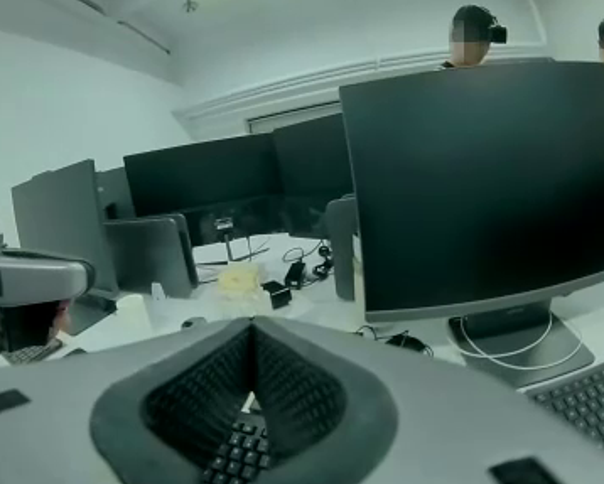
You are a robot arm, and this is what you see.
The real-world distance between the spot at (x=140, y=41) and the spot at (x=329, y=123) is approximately 3328 millimetres.
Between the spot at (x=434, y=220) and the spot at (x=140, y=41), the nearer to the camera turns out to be the spot at (x=434, y=220).
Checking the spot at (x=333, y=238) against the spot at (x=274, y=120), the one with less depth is the spot at (x=333, y=238).
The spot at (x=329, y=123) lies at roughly 671 millimetres from the camera.
